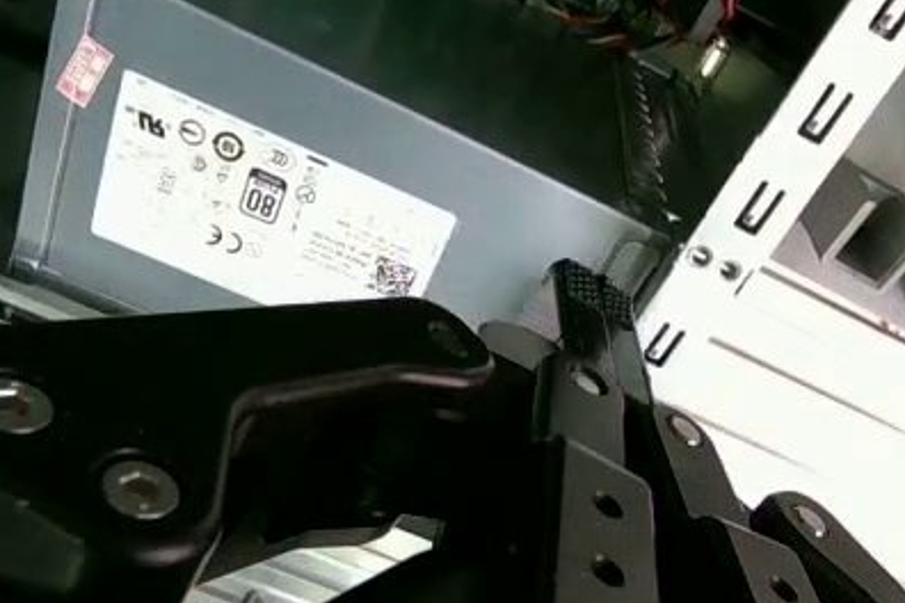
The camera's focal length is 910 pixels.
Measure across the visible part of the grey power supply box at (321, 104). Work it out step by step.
True span: about 16.0 cm
Opposite edges: (43, 94), (648, 117)
Apparent span = sqrt((648 - 43)^2 + (117 - 94)^2) = 605 px
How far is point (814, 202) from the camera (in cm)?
35.1
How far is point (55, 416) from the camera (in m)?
0.075
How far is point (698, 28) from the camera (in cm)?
17.9
